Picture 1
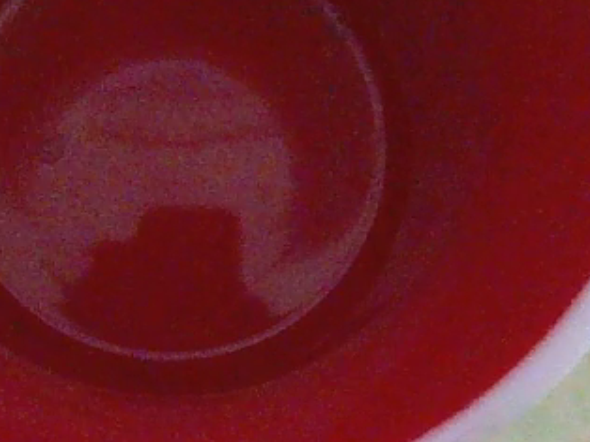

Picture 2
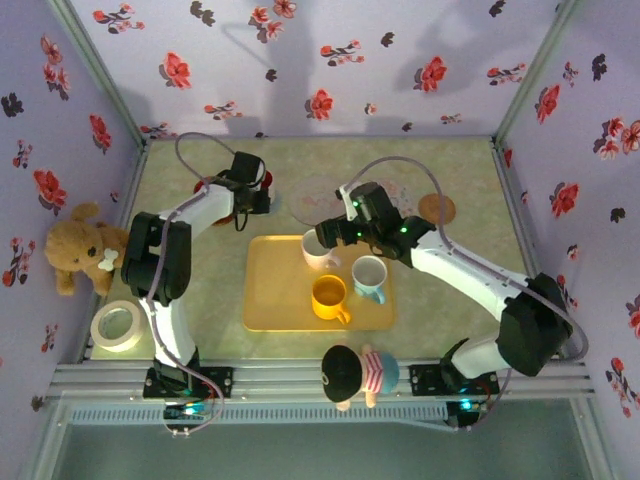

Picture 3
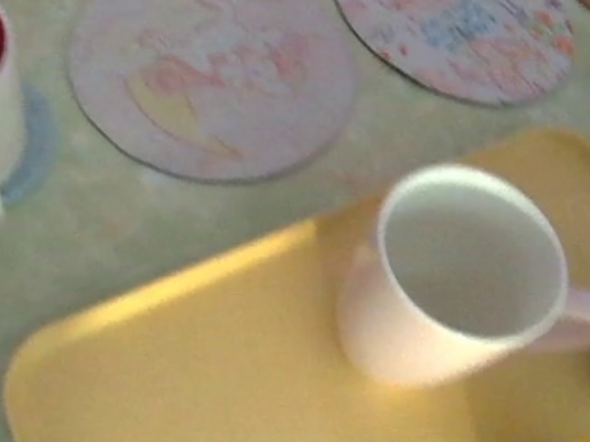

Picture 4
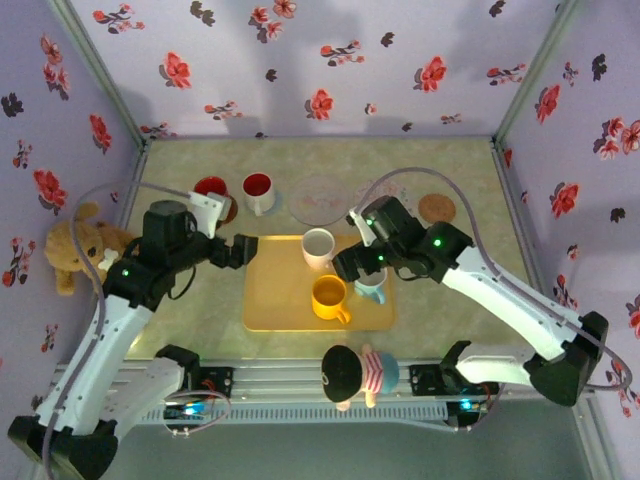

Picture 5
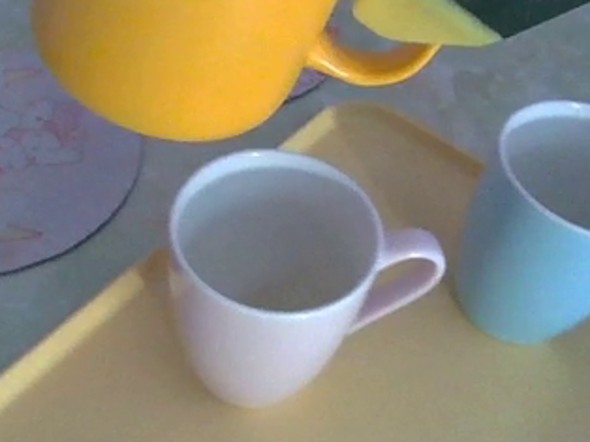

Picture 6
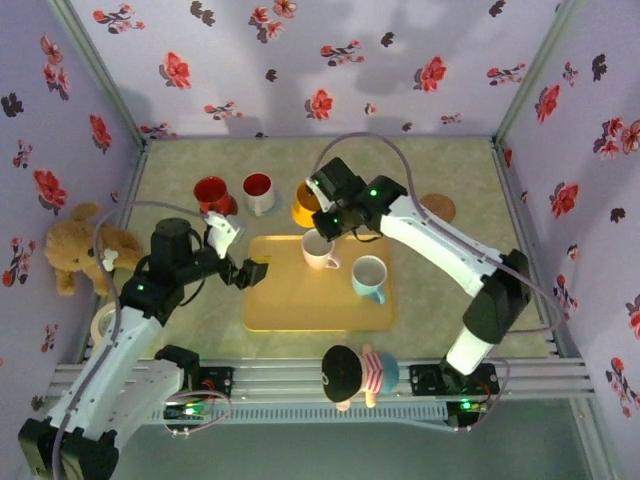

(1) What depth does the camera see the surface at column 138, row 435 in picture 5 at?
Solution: I'd say 32.4 cm.
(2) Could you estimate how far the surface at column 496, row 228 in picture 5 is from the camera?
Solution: The camera is 33.3 cm from the surface at column 496, row 228 in picture 5.
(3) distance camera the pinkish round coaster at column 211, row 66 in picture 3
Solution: It's 45.6 cm away.
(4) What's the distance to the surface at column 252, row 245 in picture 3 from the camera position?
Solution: Roughly 38.7 cm from the viewpoint.
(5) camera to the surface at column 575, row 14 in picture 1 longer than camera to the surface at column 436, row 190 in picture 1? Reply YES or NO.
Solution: NO
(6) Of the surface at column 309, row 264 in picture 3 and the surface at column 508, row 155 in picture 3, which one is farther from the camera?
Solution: The more distant is the surface at column 508, row 155 in picture 3.
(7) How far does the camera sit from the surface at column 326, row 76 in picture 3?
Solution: It's roughly 47.5 cm from the lens.
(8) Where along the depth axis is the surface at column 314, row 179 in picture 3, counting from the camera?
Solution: It's about 43.5 cm away.
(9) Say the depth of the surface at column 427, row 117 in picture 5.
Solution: Approximately 49.4 cm.
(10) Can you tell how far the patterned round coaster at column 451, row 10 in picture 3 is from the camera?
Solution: 53.2 cm from the camera.
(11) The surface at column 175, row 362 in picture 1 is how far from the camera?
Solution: It's 11.8 cm away.
